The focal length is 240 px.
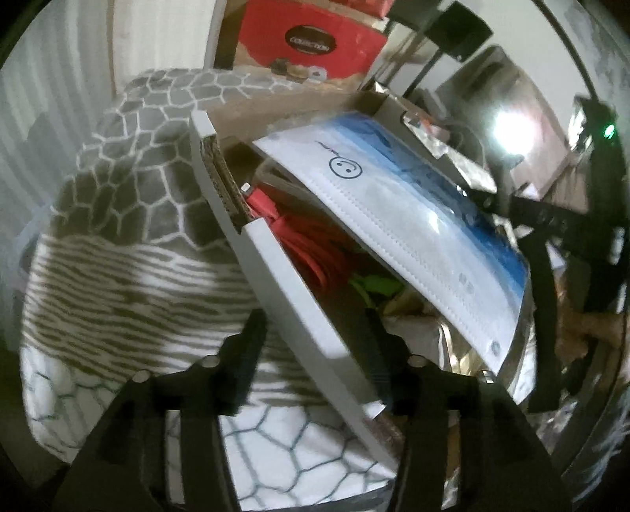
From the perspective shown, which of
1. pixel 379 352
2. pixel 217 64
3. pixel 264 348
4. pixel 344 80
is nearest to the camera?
pixel 379 352

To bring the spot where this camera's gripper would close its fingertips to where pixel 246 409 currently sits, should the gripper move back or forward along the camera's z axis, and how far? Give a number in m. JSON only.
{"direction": "back", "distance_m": 0.020}

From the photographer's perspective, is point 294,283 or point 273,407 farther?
point 273,407

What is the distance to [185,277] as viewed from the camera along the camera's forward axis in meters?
0.128

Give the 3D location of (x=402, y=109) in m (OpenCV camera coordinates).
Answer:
(0.081, -0.129, 0.169)

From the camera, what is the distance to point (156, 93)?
16.4 centimetres

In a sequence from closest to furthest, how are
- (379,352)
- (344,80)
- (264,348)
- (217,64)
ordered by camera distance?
(379,352)
(264,348)
(217,64)
(344,80)

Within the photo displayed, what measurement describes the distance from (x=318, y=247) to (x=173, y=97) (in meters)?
0.208

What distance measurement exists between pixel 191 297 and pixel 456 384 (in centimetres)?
13.7

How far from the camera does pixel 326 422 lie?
12.1cm

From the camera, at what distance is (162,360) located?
0.349 feet

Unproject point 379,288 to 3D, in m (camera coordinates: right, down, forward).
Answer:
(0.042, 0.019, 0.139)

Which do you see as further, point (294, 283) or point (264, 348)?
point (264, 348)

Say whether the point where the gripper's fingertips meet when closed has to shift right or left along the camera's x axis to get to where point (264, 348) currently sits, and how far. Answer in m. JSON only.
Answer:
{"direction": "left", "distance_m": 0.025}

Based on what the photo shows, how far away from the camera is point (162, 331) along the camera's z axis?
11.2 cm

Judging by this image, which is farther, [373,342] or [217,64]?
[217,64]

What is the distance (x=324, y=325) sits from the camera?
0.281 ft

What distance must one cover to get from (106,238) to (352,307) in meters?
0.170

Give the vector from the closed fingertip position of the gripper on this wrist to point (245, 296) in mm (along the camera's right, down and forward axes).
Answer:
(-38, -11, 6)

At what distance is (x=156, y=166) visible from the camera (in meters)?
0.144

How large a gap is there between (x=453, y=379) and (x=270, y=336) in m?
0.099

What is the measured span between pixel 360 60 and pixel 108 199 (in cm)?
59.9

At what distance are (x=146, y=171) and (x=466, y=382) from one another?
0.726ft

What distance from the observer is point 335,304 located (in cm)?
14.6

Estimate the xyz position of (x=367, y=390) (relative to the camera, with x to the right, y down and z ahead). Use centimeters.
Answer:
(2.2, 5.1, 7.9)

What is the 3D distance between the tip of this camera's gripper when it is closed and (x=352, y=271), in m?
0.039

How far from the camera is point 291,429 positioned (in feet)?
0.373
